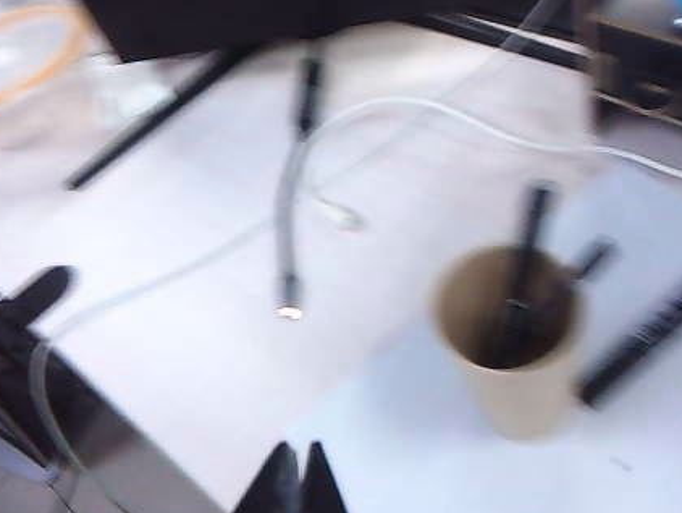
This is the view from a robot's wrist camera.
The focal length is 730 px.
In order to align with the cup at column 527, row 398, should the arm translate left or right?
A. left
B. right

B.

how far is the cup at column 527, row 398 in front of gripper along the direction its pointing
A. 18.4 cm
B. 2.4 cm
C. 4.7 cm
D. 9.3 cm

A.

